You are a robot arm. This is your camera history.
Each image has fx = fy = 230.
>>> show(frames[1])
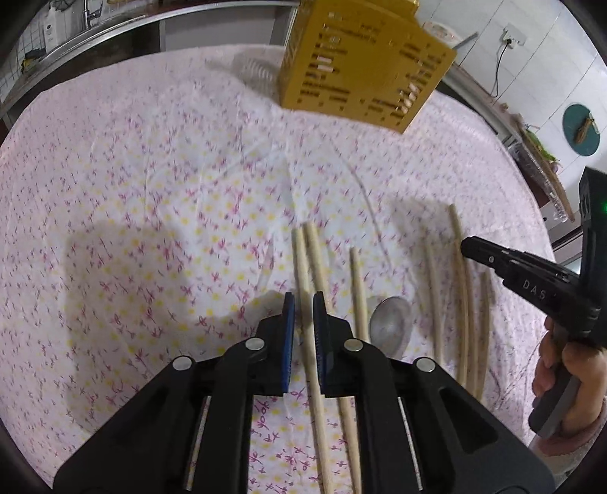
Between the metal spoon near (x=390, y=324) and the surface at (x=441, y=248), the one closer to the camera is the metal spoon near (x=390, y=324).
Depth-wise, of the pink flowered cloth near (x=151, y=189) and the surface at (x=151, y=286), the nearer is the surface at (x=151, y=286).
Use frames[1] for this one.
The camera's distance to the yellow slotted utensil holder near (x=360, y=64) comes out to 0.164m.
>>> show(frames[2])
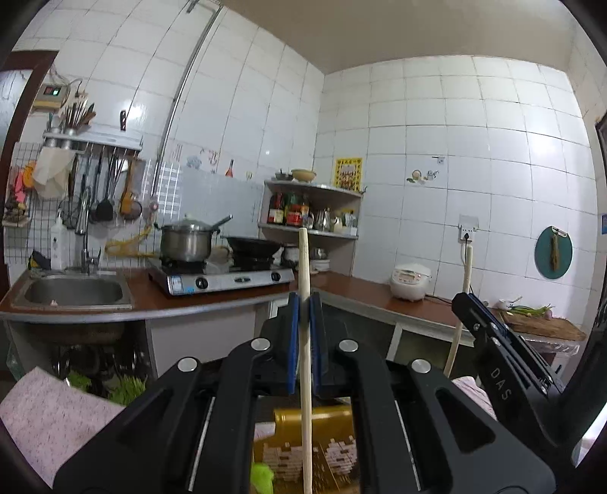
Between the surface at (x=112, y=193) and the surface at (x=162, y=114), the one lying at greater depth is the surface at (x=162, y=114).
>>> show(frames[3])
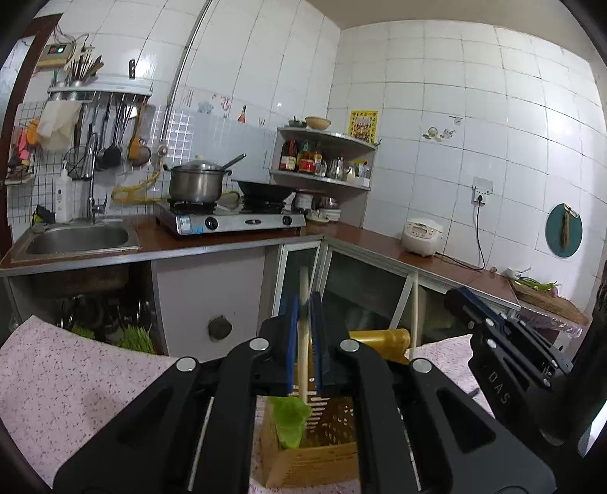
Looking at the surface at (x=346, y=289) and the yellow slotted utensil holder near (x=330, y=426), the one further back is the surface at (x=346, y=289).
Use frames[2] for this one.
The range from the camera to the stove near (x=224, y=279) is 0.950m.
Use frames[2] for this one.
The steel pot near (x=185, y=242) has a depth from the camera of 0.904m.
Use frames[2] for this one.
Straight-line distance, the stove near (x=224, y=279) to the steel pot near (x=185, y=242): 0.232m.
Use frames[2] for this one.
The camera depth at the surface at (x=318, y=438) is 0.184m.
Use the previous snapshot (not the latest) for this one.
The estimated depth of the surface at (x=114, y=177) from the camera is 0.839m.
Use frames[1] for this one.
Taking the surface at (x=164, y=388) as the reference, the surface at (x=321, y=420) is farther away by 0.054m.
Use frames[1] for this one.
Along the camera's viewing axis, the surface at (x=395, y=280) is 0.158m out.
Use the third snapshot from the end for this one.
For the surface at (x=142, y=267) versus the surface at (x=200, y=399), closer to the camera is the surface at (x=200, y=399).
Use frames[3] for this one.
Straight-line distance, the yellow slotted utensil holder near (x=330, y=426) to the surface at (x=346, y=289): 1.126m.
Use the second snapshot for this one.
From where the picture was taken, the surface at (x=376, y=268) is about 1.685m away.
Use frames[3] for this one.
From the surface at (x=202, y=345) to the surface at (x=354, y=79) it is 2.239m.
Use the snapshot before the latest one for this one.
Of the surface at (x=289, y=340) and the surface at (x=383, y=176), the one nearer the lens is the surface at (x=289, y=340).
